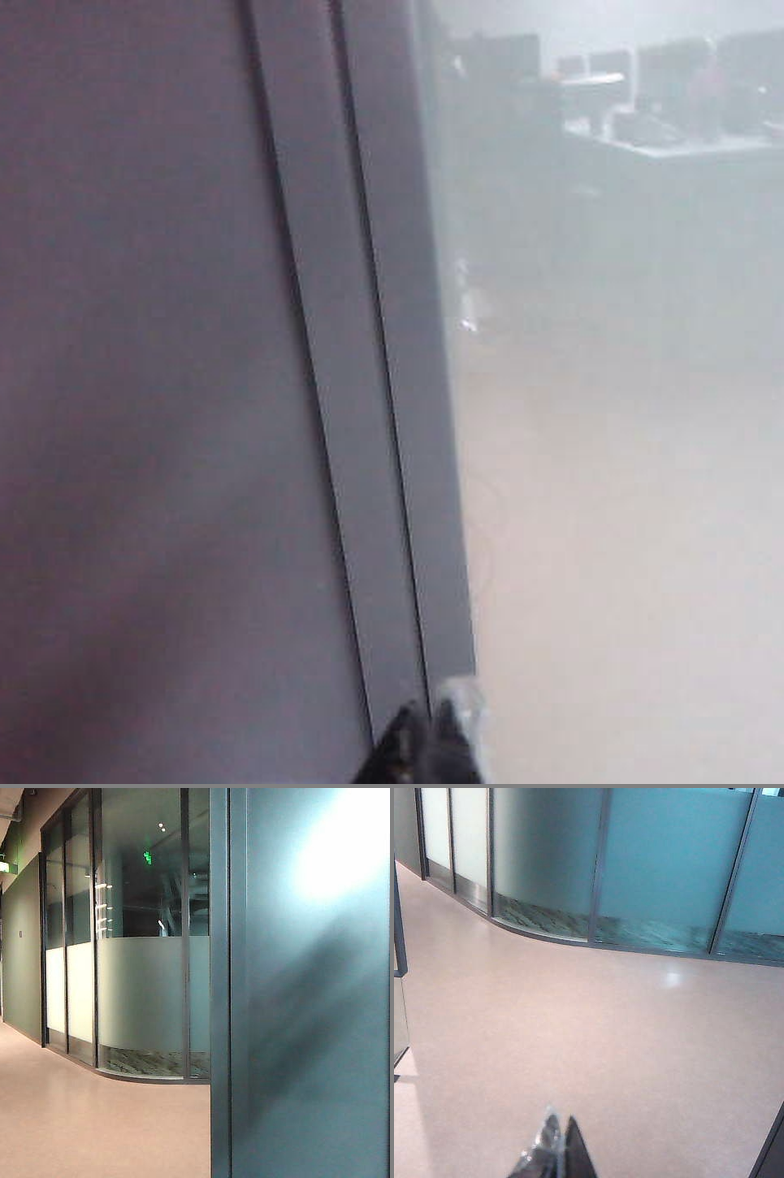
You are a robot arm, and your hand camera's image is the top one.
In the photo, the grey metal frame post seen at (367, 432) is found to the left of the gripper.
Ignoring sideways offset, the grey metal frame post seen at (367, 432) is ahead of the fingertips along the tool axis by 21.5 cm.
